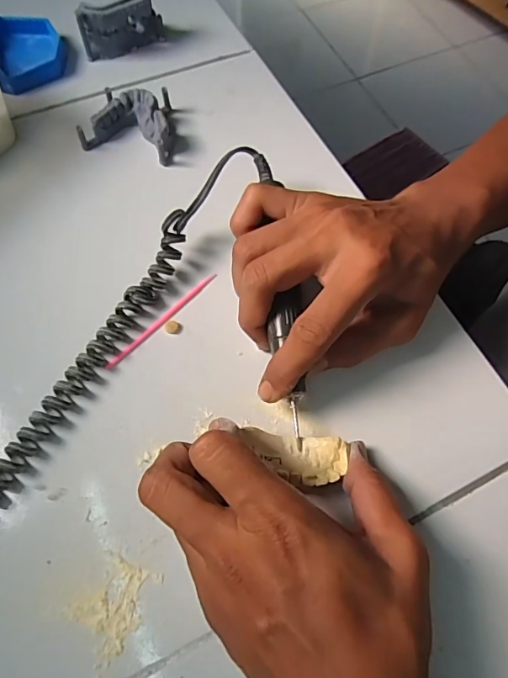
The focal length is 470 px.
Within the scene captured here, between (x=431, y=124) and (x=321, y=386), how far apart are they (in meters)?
1.661

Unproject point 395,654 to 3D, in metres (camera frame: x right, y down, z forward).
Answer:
(0.057, 0.127, 0.189)

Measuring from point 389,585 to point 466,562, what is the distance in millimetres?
84

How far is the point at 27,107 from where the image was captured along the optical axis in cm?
39.2

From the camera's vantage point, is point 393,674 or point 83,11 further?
point 83,11

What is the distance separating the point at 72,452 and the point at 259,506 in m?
0.133

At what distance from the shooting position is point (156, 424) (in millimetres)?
286

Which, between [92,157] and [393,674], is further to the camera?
[92,157]

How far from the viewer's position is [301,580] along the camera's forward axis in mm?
194

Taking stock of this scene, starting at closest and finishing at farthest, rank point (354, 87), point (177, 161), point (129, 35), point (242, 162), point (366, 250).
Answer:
point (366, 250)
point (242, 162)
point (177, 161)
point (129, 35)
point (354, 87)

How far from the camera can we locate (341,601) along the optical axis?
19.2 centimetres

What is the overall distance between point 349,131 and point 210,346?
1.524 metres

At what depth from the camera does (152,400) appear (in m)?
0.292

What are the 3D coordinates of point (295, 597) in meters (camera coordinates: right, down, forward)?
(0.017, 0.105, 0.192)

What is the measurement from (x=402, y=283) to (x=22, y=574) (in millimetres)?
256

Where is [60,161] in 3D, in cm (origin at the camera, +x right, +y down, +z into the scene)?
(-15.4, -14.0, 37.4)

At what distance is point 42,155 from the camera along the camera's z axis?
1.224 feet

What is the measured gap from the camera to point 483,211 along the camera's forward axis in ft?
1.016

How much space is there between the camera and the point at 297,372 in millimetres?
256

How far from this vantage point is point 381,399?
0.298 meters

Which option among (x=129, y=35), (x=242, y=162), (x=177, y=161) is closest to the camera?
(x=242, y=162)

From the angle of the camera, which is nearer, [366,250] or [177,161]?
[366,250]

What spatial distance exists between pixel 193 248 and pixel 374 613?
0.807 feet
